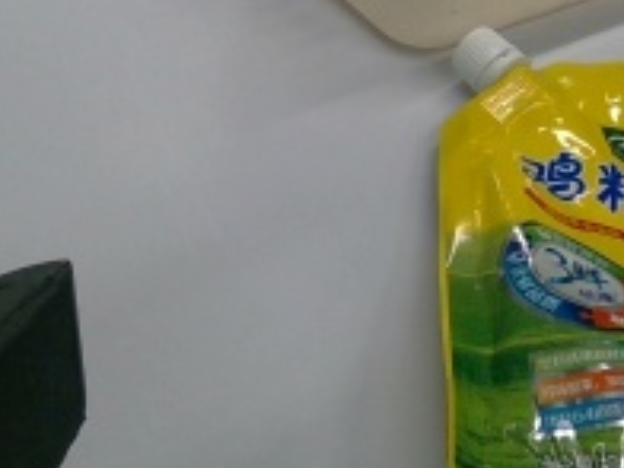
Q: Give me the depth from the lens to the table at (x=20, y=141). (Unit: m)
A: Around 0.234m.
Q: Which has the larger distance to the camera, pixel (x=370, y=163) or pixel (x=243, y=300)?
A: Pixel (x=370, y=163).
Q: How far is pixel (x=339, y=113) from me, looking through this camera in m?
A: Around 0.252m.
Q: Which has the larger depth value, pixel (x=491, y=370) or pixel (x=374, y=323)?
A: Pixel (x=374, y=323).
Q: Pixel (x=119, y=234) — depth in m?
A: Around 0.208m.
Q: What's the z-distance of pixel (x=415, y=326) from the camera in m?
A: Around 0.191m.
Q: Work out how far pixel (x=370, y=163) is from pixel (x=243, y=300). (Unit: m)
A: Around 0.071m.
